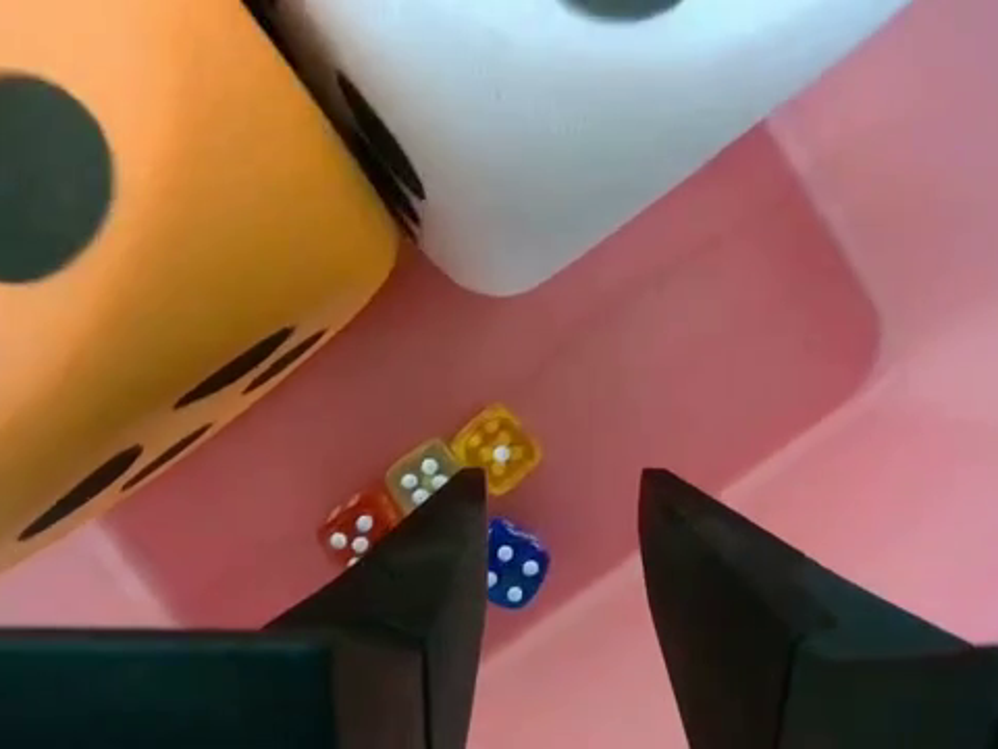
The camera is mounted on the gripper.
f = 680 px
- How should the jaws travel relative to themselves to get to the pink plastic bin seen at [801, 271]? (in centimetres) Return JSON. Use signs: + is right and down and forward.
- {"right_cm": 6.0, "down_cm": -2.7, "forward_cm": 5.6}
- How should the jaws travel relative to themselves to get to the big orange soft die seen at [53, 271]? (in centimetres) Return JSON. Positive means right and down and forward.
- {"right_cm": -5.0, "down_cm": -4.4, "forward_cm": -3.7}
